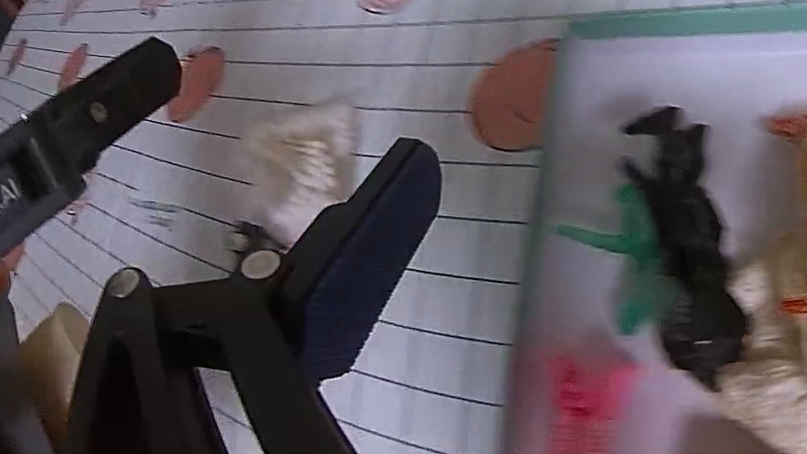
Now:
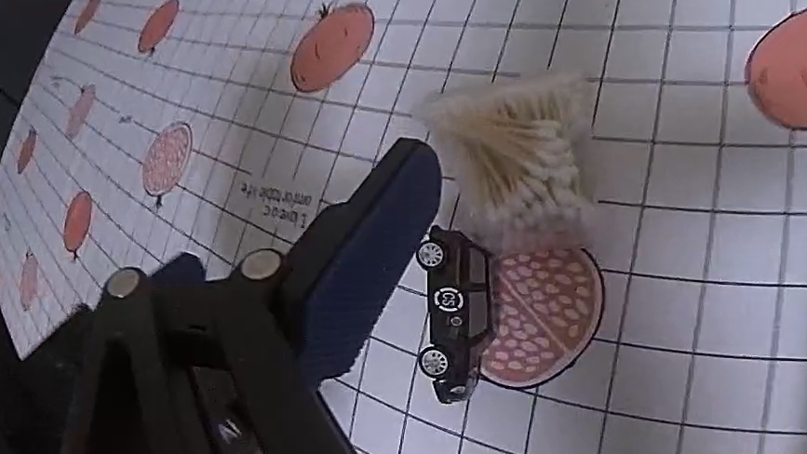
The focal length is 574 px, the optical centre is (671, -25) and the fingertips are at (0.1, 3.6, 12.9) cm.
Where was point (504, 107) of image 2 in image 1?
[290, 131]
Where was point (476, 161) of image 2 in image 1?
[271, 174]
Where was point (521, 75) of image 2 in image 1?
[310, 106]
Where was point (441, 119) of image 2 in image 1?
[255, 142]
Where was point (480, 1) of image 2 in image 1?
[296, 44]
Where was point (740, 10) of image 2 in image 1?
[477, 48]
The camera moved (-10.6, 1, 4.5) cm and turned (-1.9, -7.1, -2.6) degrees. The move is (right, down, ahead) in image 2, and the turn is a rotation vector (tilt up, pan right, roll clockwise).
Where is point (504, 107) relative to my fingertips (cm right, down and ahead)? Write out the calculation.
Match in image 1: (290, 131)
Lens distortion: too large to triangulate
Depth ≈ 23.9 cm
Right of the camera ≈ -7.3 cm
Down from the camera ≈ 5.8 cm
From the fingertips = (right, down, depth) - fingertips = (-7.3, 5.8, 23.9) - (0.1, 3.6, 12.9) = (-7.4, 2.2, 11.0) cm
Between the fingers? no
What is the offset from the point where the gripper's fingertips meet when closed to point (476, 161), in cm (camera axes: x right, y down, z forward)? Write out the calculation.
Match in image 1: (271, 174)
Lens distortion: too large to triangulate
Depth ≈ 21.9 cm
Right of the camera ≈ -8.1 cm
Down from the camera ≈ 7.7 cm
From the fingertips = (right, down, depth) - fingertips = (-8.1, 7.7, 21.9) - (0.1, 3.6, 12.9) = (-8.2, 4.1, 9.0) cm
Between the fingers? no
